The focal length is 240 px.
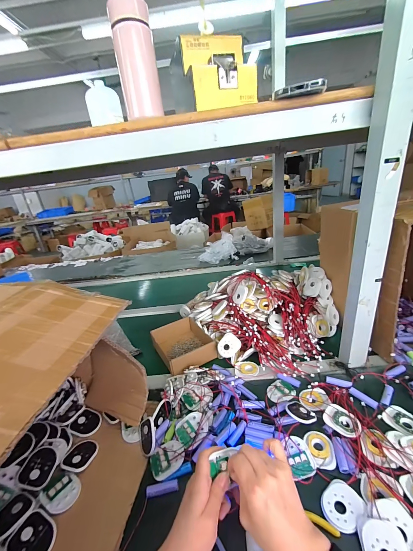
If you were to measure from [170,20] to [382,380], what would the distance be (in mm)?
1423

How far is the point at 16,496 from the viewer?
37.3 centimetres

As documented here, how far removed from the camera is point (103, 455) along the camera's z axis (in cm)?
42.7

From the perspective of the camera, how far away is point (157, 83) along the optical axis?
41.1cm

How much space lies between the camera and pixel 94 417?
1.619 feet

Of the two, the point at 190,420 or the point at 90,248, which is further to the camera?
the point at 90,248

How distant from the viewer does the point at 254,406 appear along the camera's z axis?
486 millimetres

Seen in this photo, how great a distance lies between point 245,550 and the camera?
300mm

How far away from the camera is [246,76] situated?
431 millimetres

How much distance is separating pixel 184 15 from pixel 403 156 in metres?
1.129

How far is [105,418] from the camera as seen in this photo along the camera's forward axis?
0.489m

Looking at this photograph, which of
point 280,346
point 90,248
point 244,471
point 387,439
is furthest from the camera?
point 90,248

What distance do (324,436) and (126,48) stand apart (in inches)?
28.62

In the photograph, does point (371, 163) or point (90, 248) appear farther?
point (90, 248)

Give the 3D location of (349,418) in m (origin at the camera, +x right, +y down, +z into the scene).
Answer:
(0.258, 0.257, 0.431)

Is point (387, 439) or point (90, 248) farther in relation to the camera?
point (90, 248)

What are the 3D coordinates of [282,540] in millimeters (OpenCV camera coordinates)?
(78, 274, 248)

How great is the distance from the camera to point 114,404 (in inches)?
19.18

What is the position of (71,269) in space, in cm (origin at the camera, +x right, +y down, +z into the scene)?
(-86.9, -3.9, 154.3)

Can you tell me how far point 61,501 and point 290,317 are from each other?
21.96 inches

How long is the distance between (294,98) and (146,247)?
2.032m

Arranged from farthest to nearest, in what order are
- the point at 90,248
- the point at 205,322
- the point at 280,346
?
the point at 90,248 → the point at 205,322 → the point at 280,346

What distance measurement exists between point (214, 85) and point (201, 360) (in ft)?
1.914
